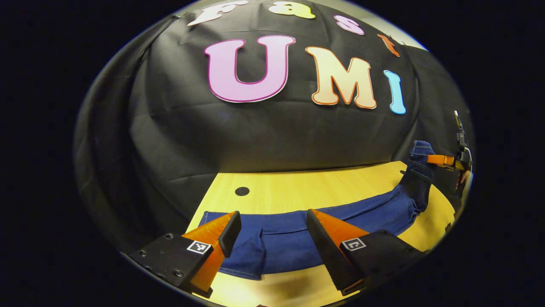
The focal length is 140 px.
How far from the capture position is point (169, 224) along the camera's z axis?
0.511 m

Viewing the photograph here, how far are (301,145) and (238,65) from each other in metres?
0.419

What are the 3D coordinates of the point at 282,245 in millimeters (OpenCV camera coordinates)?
(22, 222, 239)

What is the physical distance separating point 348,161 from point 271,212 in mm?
452

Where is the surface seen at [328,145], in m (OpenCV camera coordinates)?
(0.235, -0.052, 0.531)

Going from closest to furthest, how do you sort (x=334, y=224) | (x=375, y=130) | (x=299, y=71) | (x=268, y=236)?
(x=334, y=224) → (x=268, y=236) → (x=299, y=71) → (x=375, y=130)

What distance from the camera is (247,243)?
0.247 metres

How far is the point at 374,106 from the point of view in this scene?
1.484ft

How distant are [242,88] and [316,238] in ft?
1.582

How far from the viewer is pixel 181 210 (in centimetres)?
63.1

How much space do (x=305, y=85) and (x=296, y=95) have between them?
0.055m

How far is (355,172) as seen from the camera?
561mm

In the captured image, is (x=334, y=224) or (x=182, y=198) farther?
(x=182, y=198)

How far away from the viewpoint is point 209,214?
1.120 ft

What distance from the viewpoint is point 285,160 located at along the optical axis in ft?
1.845

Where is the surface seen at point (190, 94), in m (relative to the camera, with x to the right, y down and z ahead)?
(-0.298, -0.259, 0.387)

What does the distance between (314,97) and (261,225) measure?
49.6cm

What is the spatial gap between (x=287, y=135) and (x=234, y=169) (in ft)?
0.923

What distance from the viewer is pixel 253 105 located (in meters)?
0.439

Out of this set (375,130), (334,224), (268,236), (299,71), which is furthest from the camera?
(375,130)

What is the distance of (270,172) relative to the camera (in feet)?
1.976

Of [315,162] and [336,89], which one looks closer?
[336,89]
